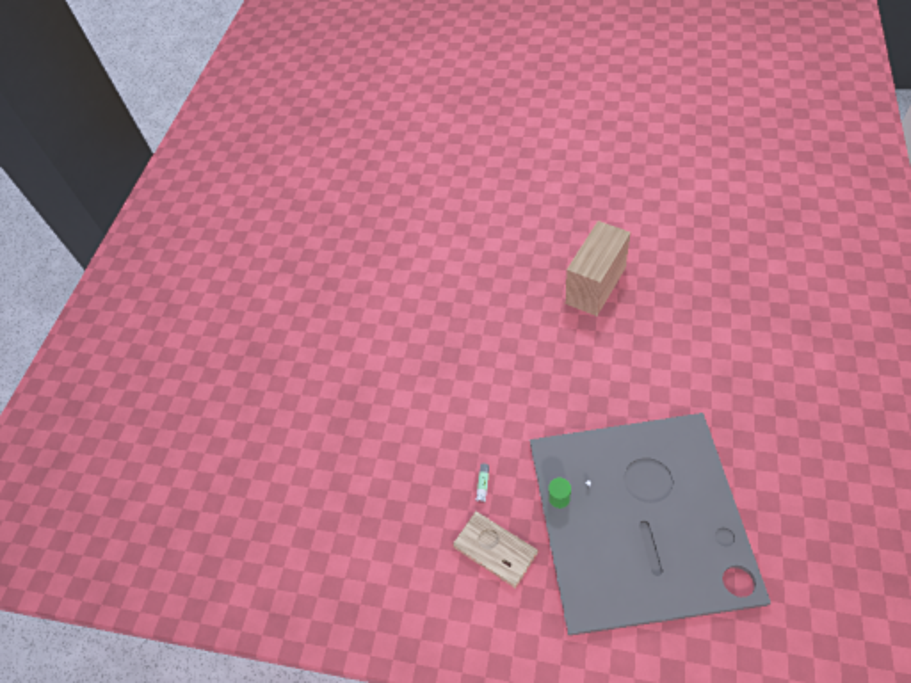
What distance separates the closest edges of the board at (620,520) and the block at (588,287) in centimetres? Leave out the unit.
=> 16.1
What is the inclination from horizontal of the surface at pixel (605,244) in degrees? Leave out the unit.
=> 0
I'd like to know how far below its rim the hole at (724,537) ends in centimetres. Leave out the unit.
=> 0.4
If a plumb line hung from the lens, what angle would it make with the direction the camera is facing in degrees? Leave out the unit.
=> 34
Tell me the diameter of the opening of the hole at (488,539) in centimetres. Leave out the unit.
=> 2.2
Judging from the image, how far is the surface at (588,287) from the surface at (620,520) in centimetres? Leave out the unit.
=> 28.4
